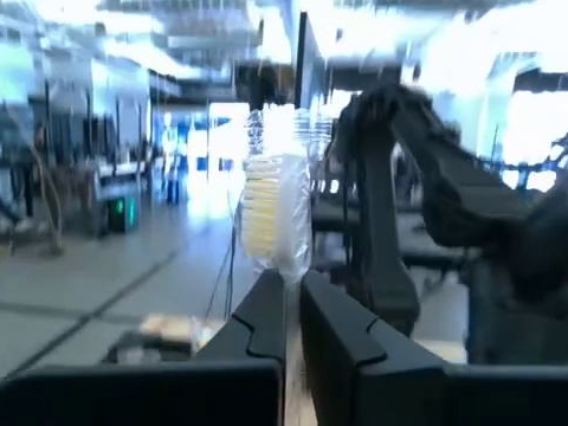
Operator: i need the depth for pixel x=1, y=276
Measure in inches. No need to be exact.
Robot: 120 inches
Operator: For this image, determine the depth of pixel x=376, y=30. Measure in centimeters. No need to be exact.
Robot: 426 centimeters
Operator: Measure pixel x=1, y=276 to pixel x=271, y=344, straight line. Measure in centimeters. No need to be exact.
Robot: 387 centimeters
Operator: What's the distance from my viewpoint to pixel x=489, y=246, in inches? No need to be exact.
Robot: 12 inches
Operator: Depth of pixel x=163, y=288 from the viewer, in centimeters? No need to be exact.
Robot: 308 centimeters
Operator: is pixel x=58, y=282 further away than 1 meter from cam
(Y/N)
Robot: Y
